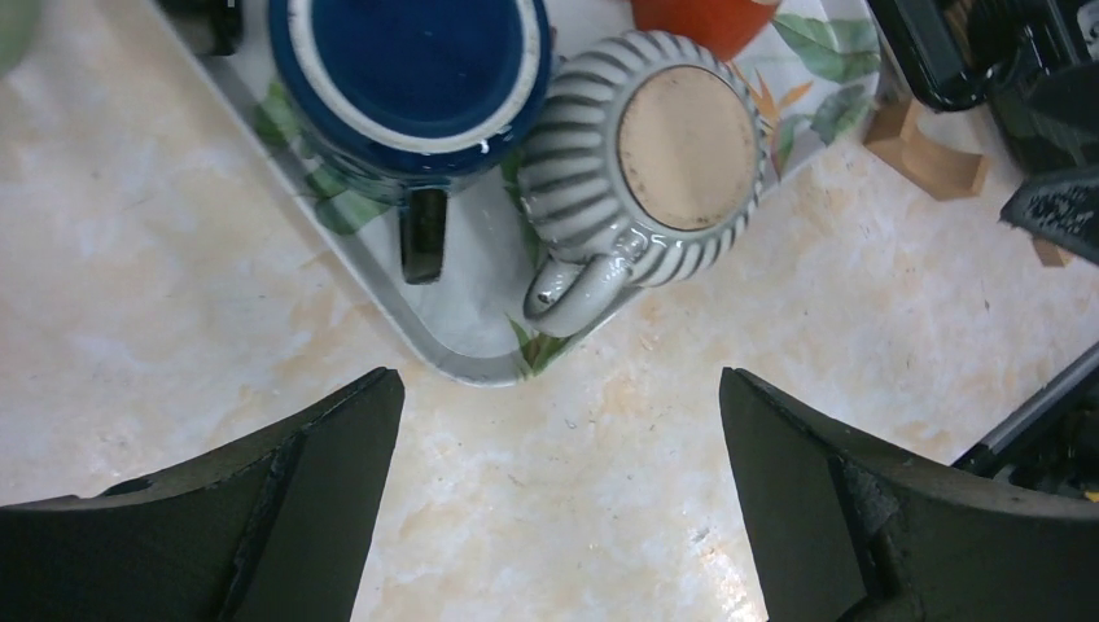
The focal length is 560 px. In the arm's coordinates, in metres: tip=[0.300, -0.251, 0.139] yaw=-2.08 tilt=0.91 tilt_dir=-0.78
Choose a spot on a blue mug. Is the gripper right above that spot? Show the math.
Blue mug: at (414, 77)
Where the gripper would land: (474, 350)
Offset right in the picture ~ -0.036 m
Offset up in the picture ~ 0.087 m
Picture right, in the arm's axes = (cos(yaw), sin(yaw)) = (cos(-2.08), sin(-2.08)) = (-0.487, -0.873)
Picture up, in the arm's axes = (-sin(yaw), cos(yaw)) = (0.873, -0.487)
Move = offset right * picture right + offset up * picture up = -0.036 * (-0.487, -0.873) + 0.087 * (0.873, -0.487) = (0.093, -0.011) m
Target = tip + move = (0.300, -0.251) + (0.093, -0.011) = (0.393, -0.262) m
Length of the move = sqrt(0.093**2 + (-0.011)**2) = 0.094 m
Lined up (within 0.02 m)? 0.094 >= 0.02, so no
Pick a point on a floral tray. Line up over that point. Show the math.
Floral tray: at (806, 65)
Where the gripper would land: (474, 350)
Offset right in the picture ~ 0.187 m
Offset up in the picture ~ 0.158 m
Picture right, in the arm's axes = (cos(yaw), sin(yaw)) = (cos(-2.08), sin(-2.08)) = (-0.487, -0.873)
Picture up, in the arm's axes = (-sin(yaw), cos(yaw)) = (0.873, -0.487)
Move = offset right * picture right + offset up * picture up = 0.187 * (-0.487, -0.873) + 0.158 * (0.873, -0.487) = (0.047, -0.240) m
Target = tip + move = (0.300, -0.251) + (0.047, -0.240) = (0.347, -0.491) m
Length of the move = sqrt(0.047**2 + (-0.240)**2) = 0.245 m
Lined up to begin with (within 0.02 m)? 0.245 >= 0.02, so no
